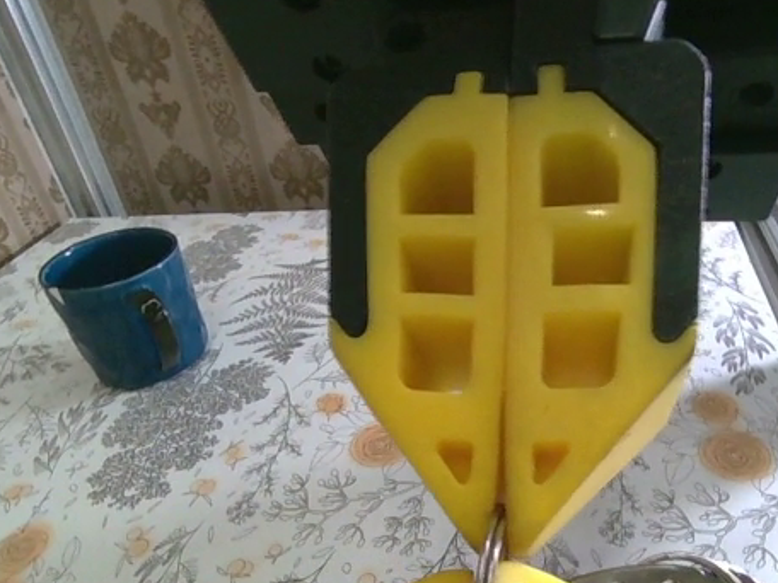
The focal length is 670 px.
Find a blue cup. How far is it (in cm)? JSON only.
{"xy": [118, 287], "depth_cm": 41.5}
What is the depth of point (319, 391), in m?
0.448
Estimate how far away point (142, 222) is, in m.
0.717
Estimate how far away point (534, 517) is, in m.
0.089
